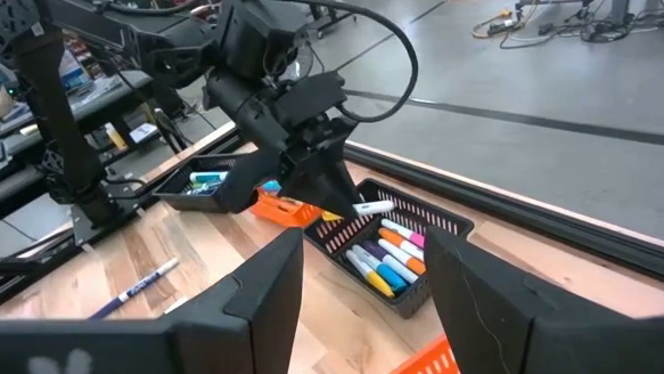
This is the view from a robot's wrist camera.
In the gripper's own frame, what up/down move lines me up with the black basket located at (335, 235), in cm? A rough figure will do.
It's 17 cm down in the gripper's frame.
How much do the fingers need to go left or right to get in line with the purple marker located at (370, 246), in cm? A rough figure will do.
About 4 cm to the right.
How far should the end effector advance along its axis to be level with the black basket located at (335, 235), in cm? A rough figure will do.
Close to 29 cm.
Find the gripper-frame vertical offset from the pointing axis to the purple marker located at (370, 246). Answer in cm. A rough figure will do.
It's 17 cm down.
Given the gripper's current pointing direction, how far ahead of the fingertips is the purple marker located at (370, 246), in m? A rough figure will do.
Still 0.27 m.
